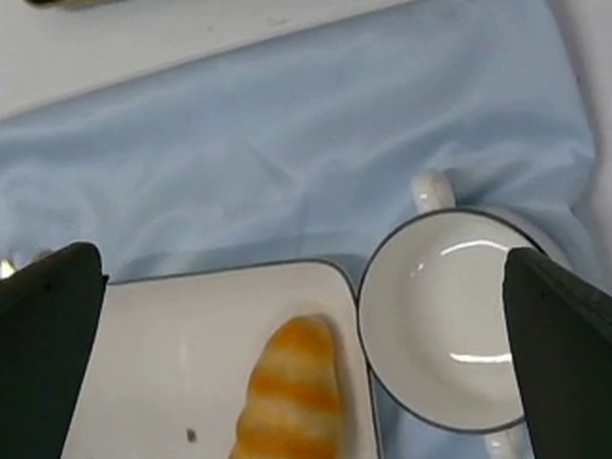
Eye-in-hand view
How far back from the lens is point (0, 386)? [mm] Looks like 107 millimetres.
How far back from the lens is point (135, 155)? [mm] Looks like 495 millimetres.
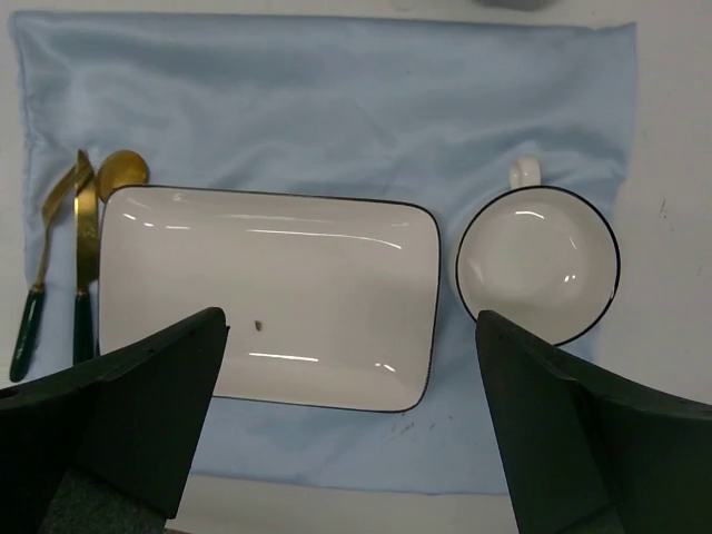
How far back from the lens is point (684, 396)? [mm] Looks like 336 millimetres.
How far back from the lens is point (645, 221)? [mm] Looks like 327 millimetres.
